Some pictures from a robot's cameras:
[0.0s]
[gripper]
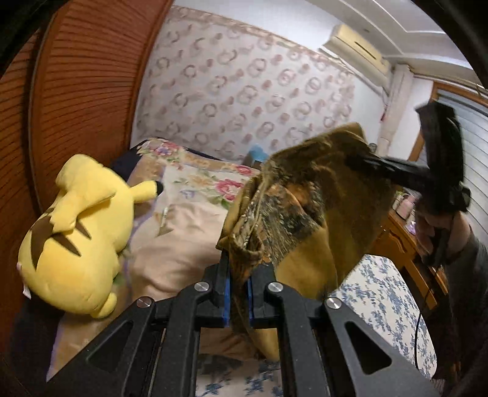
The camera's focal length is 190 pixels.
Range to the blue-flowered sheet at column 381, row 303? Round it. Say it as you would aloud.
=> Twenty-eight centimetres
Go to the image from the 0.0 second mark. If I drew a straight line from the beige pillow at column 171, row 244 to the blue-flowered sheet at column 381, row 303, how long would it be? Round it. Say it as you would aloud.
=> Forty-four centimetres
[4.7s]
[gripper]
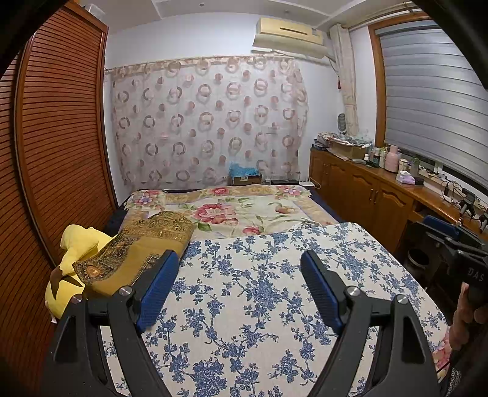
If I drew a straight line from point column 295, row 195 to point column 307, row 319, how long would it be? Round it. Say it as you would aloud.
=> One hundred twenty-three centimetres
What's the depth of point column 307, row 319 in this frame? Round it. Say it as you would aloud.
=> Twenty-six centimetres
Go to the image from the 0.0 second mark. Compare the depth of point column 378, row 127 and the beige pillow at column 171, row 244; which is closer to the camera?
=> The beige pillow at column 171, row 244
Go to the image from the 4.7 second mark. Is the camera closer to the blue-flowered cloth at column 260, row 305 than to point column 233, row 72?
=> Yes
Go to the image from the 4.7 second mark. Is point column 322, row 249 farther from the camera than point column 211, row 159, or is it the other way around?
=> Point column 211, row 159
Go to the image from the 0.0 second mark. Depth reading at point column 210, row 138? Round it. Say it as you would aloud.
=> One hundred ninety centimetres
